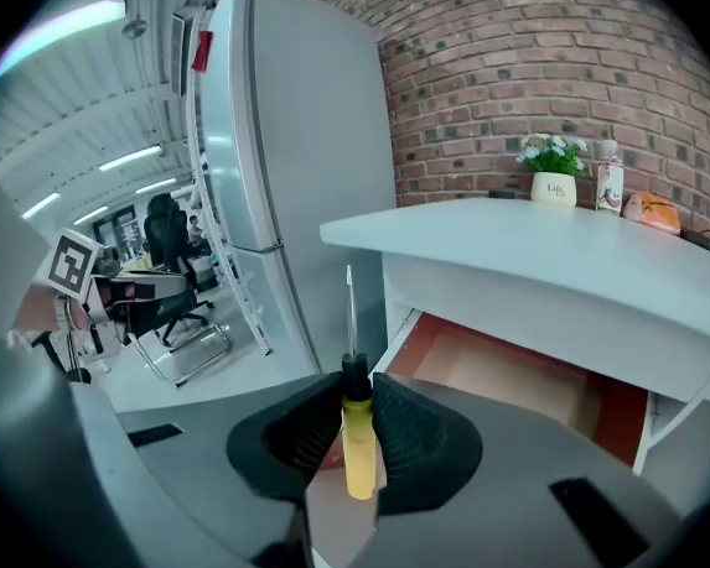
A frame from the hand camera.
Input: The screwdriver seen at [357, 448] closer than 8 inches to the lens?
Output: yes
Input: is the surface at [299, 171] closer than 40 inches to the camera
Output: yes
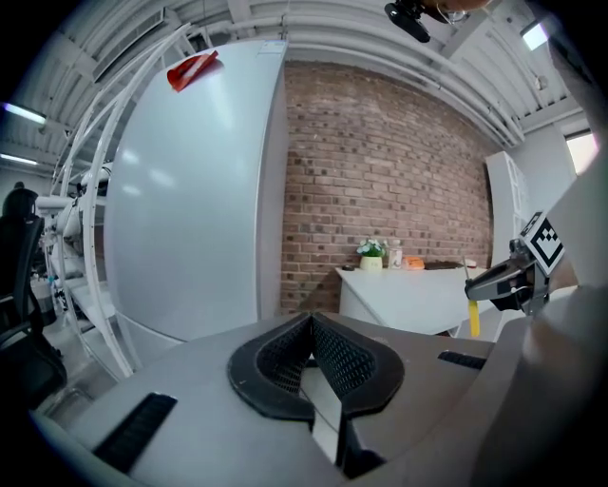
Input: The surface at [425, 307] closer than 5.1 inches to the lens?
Output: no
Input: is the surface at [421, 181] closer than 20 inches to the camera
Output: no
